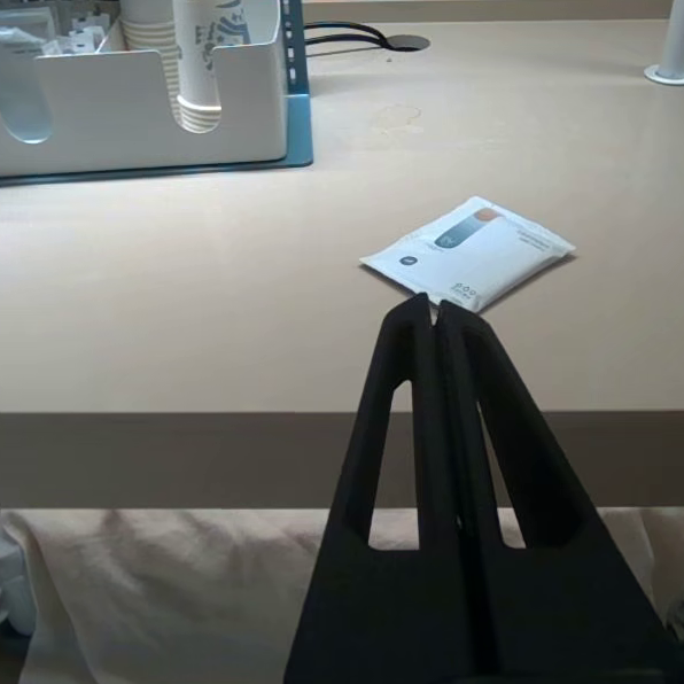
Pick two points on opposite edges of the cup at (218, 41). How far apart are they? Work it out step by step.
Real size: about 5.5 cm
Endpoints: (179, 44), (249, 39)
Apparent size = sqrt((249 - 179)^2 + (44 - 39)^2) = 70 px
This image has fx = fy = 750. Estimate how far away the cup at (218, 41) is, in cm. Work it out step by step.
Depth = focal length * real size / apparent size = 750 * 5.5 / 70 = 58.9 cm
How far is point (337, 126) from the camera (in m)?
0.708
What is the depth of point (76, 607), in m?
0.764
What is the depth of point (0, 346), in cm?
48.2
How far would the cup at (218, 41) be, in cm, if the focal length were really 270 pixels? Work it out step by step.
Depth = focal length * real size / apparent size = 270 * 5.5 / 70 = 21.2 cm
